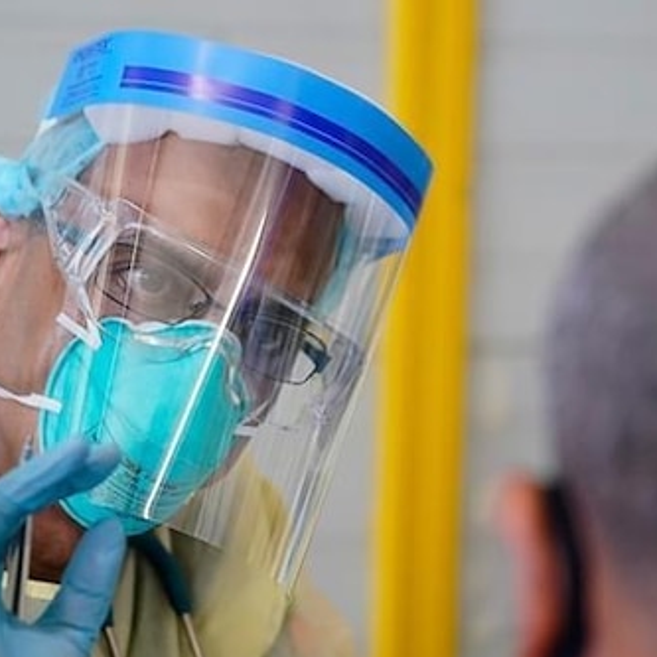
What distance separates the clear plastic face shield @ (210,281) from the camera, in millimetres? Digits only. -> 1306
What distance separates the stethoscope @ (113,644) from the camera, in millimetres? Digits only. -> 1417
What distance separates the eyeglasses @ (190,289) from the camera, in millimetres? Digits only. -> 1306
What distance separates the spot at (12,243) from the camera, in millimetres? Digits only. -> 1382
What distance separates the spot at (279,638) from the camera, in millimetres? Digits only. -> 1515
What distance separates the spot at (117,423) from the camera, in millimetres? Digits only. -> 1294
